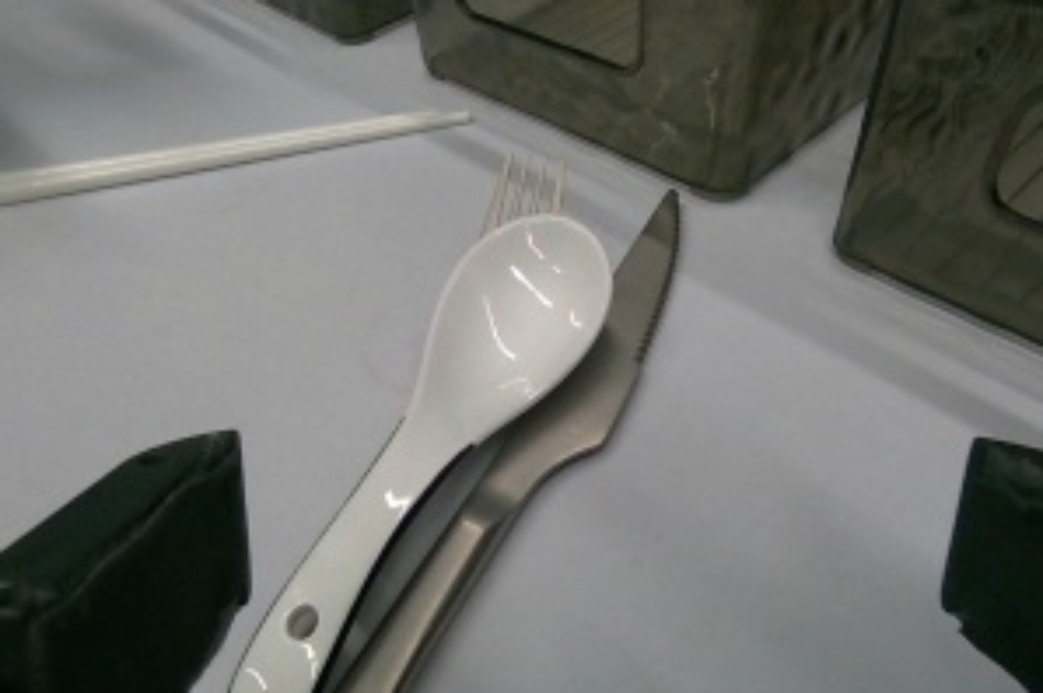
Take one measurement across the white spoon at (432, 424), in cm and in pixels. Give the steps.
Physical size ≈ 12.9 cm
Opposite edges: (233, 684), (582, 229)
Apparent size = sqrt((582 - 233)^2 + (684 - 229)^2) = 573 px
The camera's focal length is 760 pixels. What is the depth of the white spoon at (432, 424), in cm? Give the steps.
Depth = focal length * physical size / apparent size = 760 * 12.9 / 573 = 17.1 cm
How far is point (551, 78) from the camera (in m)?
0.25
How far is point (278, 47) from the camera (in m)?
0.34
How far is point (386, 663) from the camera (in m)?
0.15
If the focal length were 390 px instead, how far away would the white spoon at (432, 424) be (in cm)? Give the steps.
Depth = focal length * physical size / apparent size = 390 * 12.9 / 573 = 8.8 cm
